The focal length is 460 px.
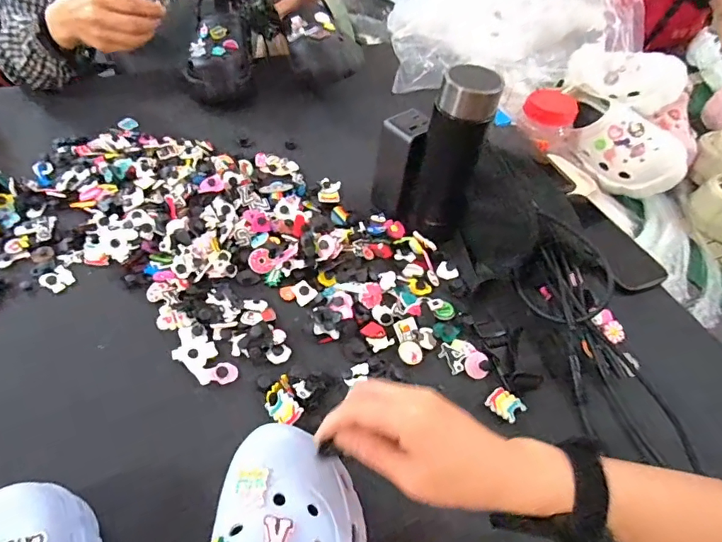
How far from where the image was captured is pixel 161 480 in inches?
14.94

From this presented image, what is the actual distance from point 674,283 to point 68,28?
3.084 ft

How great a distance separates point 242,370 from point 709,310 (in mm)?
685

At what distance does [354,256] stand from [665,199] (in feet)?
2.085

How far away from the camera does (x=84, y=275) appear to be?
1.638ft

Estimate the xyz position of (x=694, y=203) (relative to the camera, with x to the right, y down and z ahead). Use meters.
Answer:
(0.563, -0.115, 0.822)

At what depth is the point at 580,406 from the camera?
46.9cm

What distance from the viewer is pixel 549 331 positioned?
498 millimetres

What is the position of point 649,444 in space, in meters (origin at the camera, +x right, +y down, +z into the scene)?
(0.264, 0.159, 0.446)

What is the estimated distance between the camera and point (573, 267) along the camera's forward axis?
546mm

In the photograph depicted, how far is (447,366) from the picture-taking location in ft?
1.572

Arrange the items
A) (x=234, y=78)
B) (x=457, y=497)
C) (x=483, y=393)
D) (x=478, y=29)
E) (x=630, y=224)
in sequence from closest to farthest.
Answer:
1. (x=457, y=497)
2. (x=483, y=393)
3. (x=234, y=78)
4. (x=630, y=224)
5. (x=478, y=29)

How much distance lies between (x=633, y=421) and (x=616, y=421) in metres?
0.015

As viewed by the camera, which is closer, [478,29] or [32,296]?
[32,296]

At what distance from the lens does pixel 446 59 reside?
85.2 cm

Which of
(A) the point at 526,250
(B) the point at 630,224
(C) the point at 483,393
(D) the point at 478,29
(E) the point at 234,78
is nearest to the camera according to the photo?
(C) the point at 483,393

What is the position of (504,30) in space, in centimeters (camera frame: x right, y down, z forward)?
(26.4, -44.6, 87.3)

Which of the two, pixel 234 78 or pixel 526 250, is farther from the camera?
pixel 234 78

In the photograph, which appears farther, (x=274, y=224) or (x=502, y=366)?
(x=274, y=224)

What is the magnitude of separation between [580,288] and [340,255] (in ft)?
0.881

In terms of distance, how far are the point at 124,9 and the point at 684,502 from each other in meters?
0.713

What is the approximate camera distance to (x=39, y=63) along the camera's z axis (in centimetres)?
63.9

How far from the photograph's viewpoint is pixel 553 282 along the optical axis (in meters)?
0.528
